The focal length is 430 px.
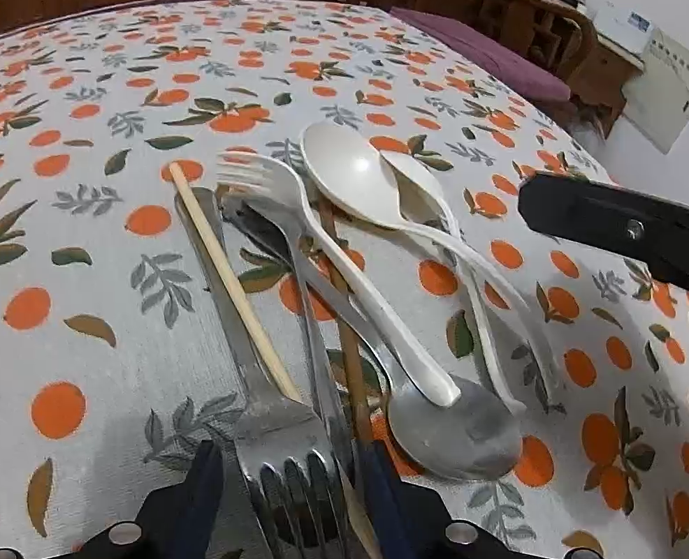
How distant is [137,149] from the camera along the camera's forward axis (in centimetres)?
21.5

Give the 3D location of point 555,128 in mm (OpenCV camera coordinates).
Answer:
(228, -168, 405)

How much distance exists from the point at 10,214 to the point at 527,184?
0.737ft

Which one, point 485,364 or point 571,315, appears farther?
point 571,315

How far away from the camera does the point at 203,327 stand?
15.0 cm

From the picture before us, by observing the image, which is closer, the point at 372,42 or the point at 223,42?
the point at 223,42

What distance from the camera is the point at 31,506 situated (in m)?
0.09

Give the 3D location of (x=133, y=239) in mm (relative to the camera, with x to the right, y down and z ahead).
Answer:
(-91, -20, 171)

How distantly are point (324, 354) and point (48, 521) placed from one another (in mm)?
112

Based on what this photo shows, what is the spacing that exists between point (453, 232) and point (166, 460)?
15.3 centimetres

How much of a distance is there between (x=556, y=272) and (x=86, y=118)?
0.997 ft

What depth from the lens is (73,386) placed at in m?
0.12

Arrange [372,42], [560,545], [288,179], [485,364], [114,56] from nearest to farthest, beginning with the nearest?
[560,545] → [485,364] → [288,179] → [114,56] → [372,42]

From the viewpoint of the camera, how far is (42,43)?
33.6 cm

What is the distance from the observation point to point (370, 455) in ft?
0.35

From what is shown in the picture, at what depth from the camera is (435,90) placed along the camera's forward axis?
37.0 cm

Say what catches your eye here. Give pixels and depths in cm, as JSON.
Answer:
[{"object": "metal fork", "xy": [288, 464], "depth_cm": 10.9}, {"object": "white plastic fork", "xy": [267, 178], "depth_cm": 21.4}, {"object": "light chopstick", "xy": [233, 289], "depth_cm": 16.0}, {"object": "metal spoon", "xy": [456, 429], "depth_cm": 13.7}]

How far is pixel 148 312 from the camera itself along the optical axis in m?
0.15
